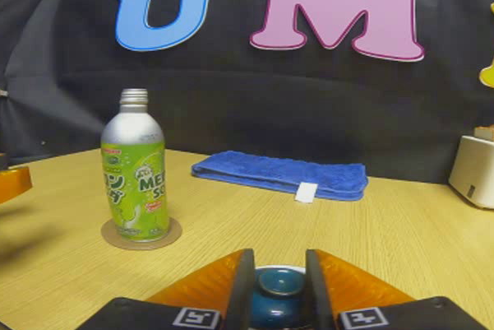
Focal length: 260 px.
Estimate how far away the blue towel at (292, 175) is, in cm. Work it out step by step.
Actual span: about 36.8 cm
Opposite edges: (192, 166), (367, 183)
Span in pixels = sqrt((367 - 192)^2 + (183 - 166)^2) = 176 px
Distance from the camera = focal length * actual span / span in pixels = 260 * 36.8 / 176 = 54.4 cm
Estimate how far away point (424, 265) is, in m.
0.25
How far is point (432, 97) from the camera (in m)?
0.51
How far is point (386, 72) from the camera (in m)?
0.51
